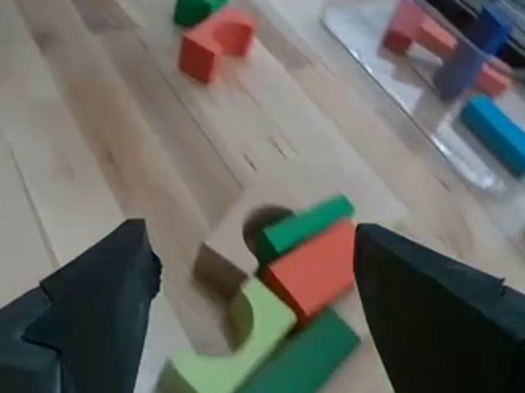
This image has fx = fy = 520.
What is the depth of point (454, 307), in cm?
7.1
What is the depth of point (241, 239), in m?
0.268
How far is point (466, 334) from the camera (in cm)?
6.9
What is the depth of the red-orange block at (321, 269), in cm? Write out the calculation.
Real size ≈ 3.0 cm
Edge pixels: (303, 245), (340, 293)
Apparent size = √((340 - 303)² + (293 - 245)²) = 61 px
Distance from the camera = focal length × real size / apparent size = 520 × 3.0 / 61 = 25.6 cm
